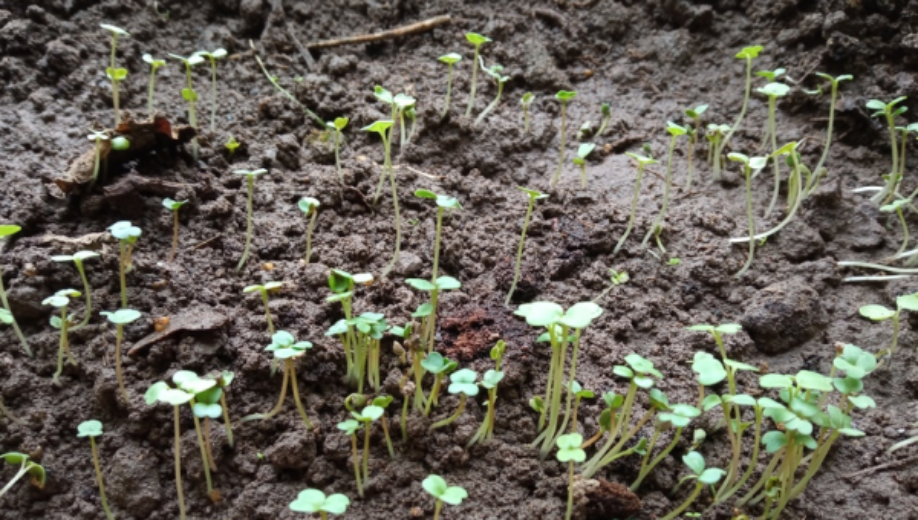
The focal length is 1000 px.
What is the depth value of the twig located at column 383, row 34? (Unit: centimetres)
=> about 43.1 centimetres
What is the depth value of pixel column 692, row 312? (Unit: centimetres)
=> about 33.0 centimetres
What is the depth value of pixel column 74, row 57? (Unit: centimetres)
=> about 38.3 centimetres
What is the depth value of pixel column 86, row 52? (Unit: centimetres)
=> about 39.0 centimetres
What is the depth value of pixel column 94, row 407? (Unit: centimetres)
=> about 29.1 centimetres
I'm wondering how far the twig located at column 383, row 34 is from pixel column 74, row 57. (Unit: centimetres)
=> about 12.6 centimetres
